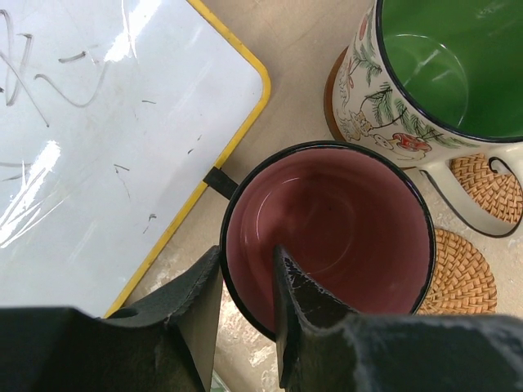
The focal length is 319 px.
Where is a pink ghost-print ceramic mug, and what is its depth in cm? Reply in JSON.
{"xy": [327, 229], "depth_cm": 18.1}
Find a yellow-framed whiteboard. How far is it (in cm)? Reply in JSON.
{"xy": [98, 122], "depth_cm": 18.9}
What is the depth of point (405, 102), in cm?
13.2
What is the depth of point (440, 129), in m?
0.132
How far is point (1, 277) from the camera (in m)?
0.192
